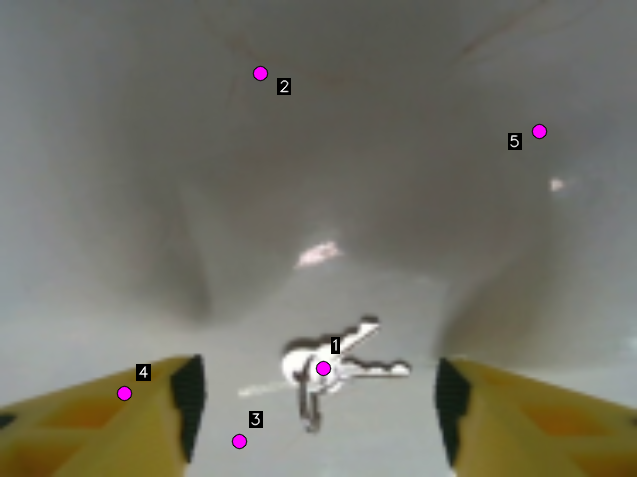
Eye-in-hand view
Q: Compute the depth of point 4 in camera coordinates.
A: Its depth is about 2.9 in.
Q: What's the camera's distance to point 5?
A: Approximately 2.6 in.
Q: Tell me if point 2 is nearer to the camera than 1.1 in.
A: no
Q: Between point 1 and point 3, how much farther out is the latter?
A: About 1.0 in.
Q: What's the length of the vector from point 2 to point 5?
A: Looks like 1.9 in.
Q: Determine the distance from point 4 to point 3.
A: 2.7 in
